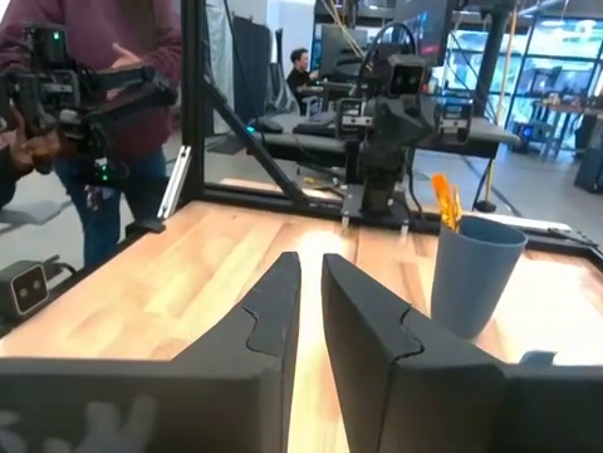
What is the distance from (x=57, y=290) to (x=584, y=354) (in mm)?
604

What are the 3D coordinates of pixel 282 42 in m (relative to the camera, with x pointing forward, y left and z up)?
(5.068, 0.250, 2.299)

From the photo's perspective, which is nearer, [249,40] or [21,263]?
[21,263]

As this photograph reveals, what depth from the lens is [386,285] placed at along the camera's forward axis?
56.8 centimetres

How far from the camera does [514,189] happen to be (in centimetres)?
459.5

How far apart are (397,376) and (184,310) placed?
1.429ft

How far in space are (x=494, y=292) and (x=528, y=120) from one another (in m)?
5.64

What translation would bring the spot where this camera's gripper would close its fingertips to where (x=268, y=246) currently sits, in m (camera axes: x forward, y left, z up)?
(0.535, 0.058, -0.012)

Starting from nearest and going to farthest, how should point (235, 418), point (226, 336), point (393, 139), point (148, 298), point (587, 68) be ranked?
point (235, 418) → point (226, 336) → point (148, 298) → point (393, 139) → point (587, 68)

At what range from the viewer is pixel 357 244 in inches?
26.87

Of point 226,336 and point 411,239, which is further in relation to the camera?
point 411,239

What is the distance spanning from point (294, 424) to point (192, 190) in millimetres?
566

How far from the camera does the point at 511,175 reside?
16.738ft

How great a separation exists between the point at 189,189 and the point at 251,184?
0.16 meters

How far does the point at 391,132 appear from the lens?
54.4cm

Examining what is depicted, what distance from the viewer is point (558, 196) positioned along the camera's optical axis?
4.41m

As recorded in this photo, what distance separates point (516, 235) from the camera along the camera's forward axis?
44.2 centimetres

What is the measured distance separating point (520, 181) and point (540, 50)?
160.5 centimetres

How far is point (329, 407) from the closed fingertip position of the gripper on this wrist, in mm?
281

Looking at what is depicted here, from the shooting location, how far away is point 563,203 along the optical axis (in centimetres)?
421.8

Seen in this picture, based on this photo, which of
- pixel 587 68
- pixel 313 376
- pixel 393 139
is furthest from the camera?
pixel 587 68

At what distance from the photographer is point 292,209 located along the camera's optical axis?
2.583 feet

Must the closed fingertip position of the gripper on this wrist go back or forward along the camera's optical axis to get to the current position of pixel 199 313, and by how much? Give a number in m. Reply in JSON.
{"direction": "forward", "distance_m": 0.351}

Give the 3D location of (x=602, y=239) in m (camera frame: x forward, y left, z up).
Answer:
(3.348, -2.389, -0.105)

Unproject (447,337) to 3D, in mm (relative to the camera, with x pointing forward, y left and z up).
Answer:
(66, -23, -18)

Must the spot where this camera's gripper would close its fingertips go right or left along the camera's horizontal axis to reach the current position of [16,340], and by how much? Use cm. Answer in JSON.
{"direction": "left", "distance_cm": 28.8}

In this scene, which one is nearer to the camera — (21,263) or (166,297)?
(21,263)
